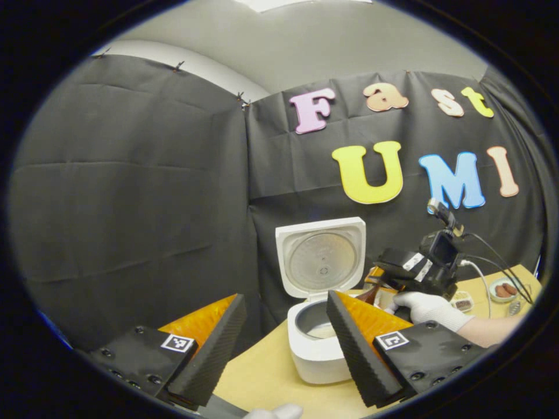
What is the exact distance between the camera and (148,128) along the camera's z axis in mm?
583

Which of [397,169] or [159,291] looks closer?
[159,291]

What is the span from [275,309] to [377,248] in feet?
2.45

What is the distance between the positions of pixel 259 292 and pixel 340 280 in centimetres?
69.0

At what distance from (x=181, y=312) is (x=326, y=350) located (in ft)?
2.05

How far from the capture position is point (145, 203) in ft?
1.92

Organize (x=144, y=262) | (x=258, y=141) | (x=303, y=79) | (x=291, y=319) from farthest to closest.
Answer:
(x=303, y=79), (x=258, y=141), (x=144, y=262), (x=291, y=319)

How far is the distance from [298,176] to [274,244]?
0.45 meters

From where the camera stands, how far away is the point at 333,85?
2.915 feet

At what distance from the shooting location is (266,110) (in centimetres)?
111.7

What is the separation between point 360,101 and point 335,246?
0.94m

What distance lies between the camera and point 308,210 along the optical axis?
3.149 feet

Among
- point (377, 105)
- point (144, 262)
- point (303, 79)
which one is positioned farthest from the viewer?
point (303, 79)

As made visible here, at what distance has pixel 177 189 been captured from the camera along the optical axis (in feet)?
2.36

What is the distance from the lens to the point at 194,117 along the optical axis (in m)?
0.81

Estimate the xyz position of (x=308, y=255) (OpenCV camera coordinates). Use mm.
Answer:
(80, 145, 502)

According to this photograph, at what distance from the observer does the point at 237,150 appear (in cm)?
107.8

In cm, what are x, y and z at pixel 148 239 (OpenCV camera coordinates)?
(-49.8, 12.7, 57.5)

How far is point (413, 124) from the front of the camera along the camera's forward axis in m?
0.68

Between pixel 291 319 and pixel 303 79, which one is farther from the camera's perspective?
pixel 303 79

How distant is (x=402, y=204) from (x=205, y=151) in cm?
102.4

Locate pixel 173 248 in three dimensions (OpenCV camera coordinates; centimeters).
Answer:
(-43.6, 17.8, 65.9)

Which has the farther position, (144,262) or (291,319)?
(144,262)
